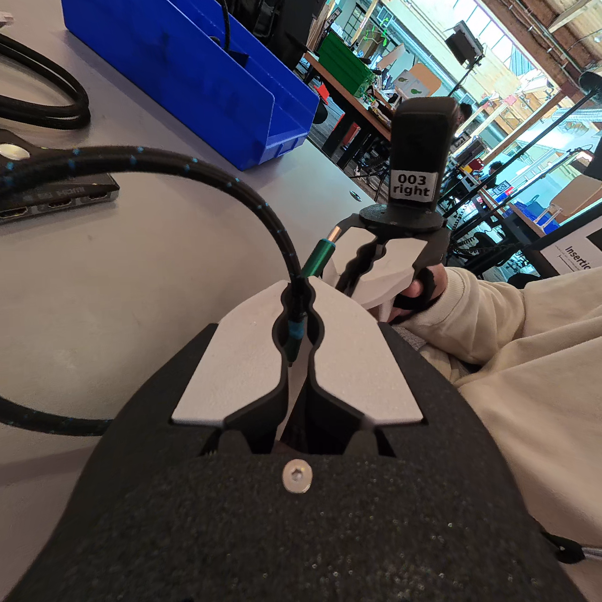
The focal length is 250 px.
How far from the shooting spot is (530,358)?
280 mm

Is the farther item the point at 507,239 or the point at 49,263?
the point at 507,239

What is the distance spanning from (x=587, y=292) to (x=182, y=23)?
53.4cm

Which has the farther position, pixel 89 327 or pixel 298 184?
pixel 298 184

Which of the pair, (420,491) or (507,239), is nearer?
(420,491)

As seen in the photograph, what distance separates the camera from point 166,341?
173 mm

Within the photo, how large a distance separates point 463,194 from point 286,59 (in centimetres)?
467.8

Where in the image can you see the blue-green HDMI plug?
(317, 257)

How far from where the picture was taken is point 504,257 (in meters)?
2.510

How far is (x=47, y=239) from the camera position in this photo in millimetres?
167

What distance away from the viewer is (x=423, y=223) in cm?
21.3

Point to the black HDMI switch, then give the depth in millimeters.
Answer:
(58,195), 171 millimeters

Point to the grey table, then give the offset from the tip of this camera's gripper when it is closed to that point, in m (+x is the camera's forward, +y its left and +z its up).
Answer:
(146, 293), offset (0.041, 0.111, -0.004)

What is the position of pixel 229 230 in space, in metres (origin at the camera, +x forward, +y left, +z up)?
(0.273, 0.077, 0.076)

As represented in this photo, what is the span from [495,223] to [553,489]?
321.4 centimetres

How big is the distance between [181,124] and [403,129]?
0.298 m

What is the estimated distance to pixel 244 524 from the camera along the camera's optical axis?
4.3 cm

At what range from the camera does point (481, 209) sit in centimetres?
285.1

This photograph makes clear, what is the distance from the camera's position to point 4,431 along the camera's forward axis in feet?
0.370

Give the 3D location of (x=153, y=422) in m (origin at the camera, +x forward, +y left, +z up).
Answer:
(0.062, 0.036, -0.030)

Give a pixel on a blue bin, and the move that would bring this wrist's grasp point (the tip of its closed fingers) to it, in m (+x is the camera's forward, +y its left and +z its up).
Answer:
[195, 81], offset (0.155, 0.123, 0.249)
